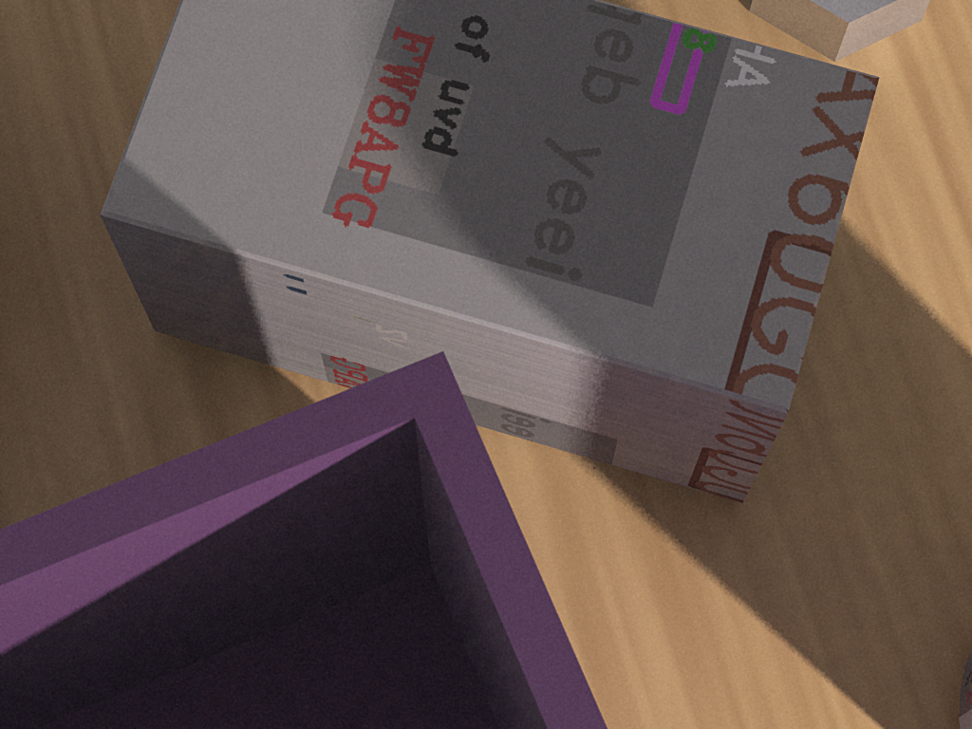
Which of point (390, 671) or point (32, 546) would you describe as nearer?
point (32, 546)

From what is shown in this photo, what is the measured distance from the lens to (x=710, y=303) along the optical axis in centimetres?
40.3

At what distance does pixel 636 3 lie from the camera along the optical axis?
500mm

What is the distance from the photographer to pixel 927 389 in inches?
18.68

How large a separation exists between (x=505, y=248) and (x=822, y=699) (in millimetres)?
121

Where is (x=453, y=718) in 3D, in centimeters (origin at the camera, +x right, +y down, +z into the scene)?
(-0.7, 7.2, 45.2)

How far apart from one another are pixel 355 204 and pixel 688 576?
0.113 m

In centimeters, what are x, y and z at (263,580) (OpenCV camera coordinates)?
(-4.1, 4.0, 41.0)

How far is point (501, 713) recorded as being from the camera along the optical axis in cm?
42.5

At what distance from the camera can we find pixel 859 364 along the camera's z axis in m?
0.476

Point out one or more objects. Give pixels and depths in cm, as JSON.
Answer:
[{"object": "box", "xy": [499, 212], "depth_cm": 40.8}]

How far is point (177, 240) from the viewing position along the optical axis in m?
0.409

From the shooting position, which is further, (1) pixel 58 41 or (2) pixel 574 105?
(1) pixel 58 41

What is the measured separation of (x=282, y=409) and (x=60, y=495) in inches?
1.96

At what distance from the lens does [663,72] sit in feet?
1.364

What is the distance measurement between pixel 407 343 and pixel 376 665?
0.071m

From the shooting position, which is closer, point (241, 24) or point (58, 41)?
point (241, 24)

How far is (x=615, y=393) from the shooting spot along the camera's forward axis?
1.372ft
